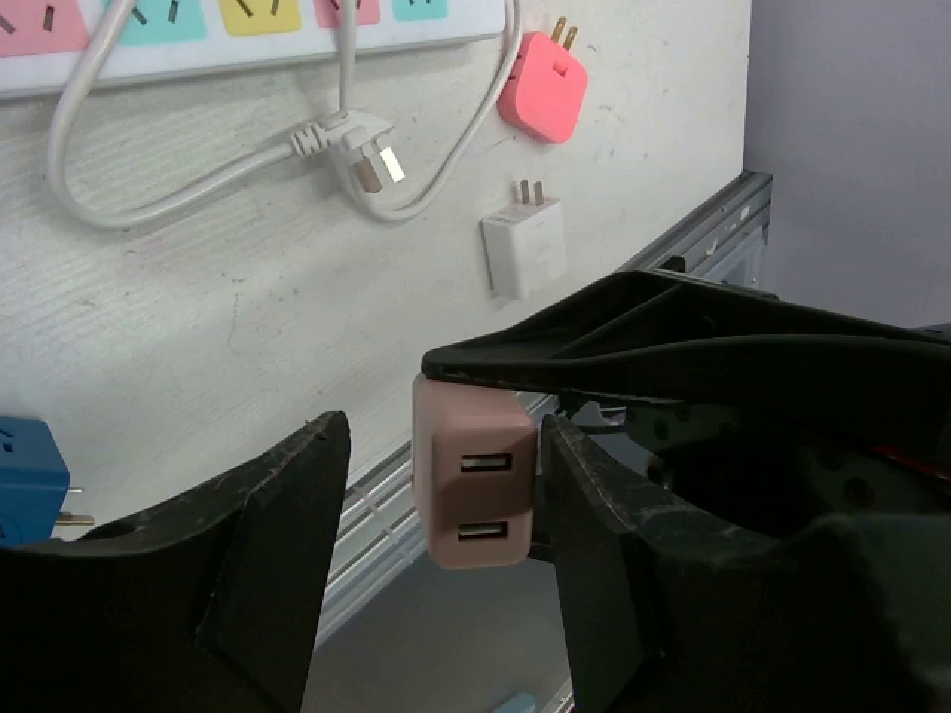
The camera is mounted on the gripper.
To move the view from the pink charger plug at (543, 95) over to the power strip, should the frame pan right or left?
Left
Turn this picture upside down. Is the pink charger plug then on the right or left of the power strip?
Left
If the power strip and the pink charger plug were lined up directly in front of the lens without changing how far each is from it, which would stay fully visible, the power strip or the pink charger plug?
The power strip
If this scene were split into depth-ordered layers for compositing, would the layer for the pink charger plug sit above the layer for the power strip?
No
